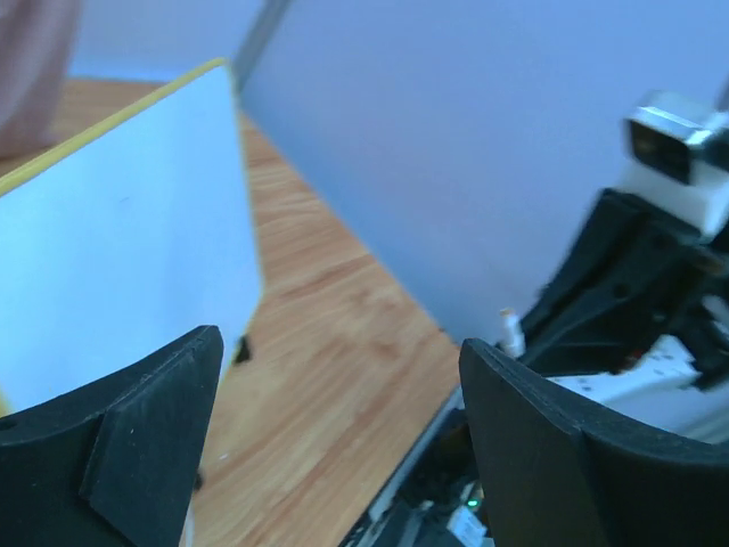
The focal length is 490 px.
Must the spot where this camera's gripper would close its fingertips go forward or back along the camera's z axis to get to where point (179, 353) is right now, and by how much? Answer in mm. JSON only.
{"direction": "back", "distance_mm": 37}

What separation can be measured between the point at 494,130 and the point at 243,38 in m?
0.514

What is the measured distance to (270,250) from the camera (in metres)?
0.708

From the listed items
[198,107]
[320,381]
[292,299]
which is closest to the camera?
[198,107]

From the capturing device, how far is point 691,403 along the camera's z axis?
726 mm

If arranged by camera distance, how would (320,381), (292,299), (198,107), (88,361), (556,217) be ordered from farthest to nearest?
(556,217) > (292,299) > (320,381) > (198,107) > (88,361)

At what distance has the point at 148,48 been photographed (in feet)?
2.568

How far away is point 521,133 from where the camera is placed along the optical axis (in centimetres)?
78.5

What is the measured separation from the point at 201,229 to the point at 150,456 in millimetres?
343

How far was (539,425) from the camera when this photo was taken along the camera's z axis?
0.087 m

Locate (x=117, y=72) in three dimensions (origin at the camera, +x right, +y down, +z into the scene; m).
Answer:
(-0.396, -0.322, 0.766)

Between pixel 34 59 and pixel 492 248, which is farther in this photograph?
pixel 492 248

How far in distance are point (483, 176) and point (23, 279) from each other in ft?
2.372

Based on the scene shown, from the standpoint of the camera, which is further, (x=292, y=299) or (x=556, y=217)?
(x=556, y=217)

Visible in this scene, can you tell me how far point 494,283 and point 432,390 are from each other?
9.69 inches

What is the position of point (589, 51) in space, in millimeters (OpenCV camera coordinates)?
(318, -315, 713)

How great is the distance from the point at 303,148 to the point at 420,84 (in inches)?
10.55

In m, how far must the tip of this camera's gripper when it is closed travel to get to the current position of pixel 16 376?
0.177

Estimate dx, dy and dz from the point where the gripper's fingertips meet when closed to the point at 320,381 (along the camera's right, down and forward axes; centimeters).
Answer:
(-4.7, 11.2, 45.4)

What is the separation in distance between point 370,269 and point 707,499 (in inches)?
31.19

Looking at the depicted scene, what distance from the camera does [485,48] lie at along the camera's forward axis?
775mm

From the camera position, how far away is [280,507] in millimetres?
463

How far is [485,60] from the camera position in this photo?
0.780 meters

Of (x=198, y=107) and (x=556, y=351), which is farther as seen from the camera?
(x=198, y=107)

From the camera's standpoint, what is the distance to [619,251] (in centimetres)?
28.8

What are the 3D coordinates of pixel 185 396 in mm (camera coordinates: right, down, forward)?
(-42, 29, 113)

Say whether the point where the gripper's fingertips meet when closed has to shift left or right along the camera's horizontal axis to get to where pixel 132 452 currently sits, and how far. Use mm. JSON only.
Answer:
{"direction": "left", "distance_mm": 33}
